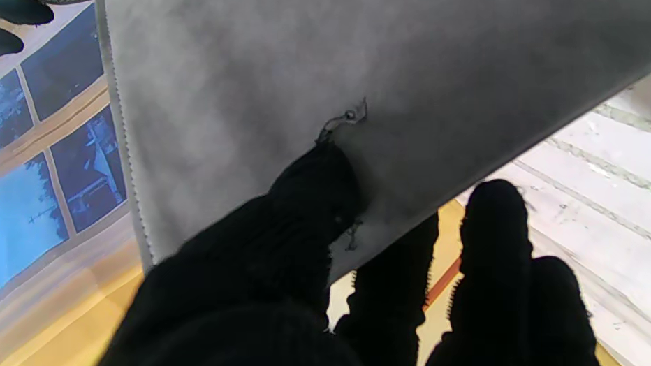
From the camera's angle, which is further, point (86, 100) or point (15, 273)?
point (86, 100)

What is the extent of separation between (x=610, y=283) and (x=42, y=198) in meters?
0.789

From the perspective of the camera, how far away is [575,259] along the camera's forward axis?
0.334 meters

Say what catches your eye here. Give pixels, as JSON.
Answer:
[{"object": "pouch", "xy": [381, 59]}]

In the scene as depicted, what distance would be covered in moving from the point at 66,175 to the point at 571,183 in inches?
28.58

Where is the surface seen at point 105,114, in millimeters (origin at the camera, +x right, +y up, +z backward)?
(-393, 122, -702)

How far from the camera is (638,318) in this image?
305 millimetres

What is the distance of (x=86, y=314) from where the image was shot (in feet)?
1.721

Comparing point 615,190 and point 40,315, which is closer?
point 615,190

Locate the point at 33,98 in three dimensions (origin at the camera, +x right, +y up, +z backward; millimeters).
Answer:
(-567, 162, -766)

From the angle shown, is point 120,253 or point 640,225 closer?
point 640,225

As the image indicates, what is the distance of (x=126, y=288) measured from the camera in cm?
52.6

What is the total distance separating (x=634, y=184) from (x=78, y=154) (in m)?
0.759

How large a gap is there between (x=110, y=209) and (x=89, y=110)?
0.744 ft

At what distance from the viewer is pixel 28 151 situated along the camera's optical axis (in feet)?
2.303

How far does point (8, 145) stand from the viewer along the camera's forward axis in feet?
2.374

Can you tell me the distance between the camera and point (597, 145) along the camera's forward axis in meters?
0.220

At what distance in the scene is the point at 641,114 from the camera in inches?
7.10
